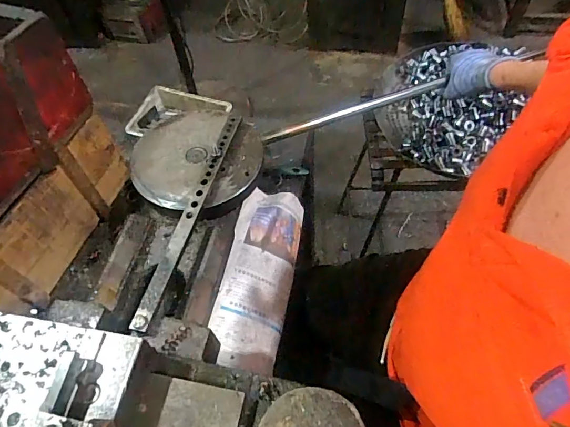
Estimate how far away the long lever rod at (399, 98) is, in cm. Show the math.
Endpoints: (262, 141), (540, 51)
Physical span ≈ 46.9 cm
Span in pixels = sqrt((540 - 262)^2 + (141 - 51)^2) = 292 px
Focal length ≈ 410 px
Depth = focal length * physical span / span in pixels = 410 * 46.9 / 292 = 65.9 cm
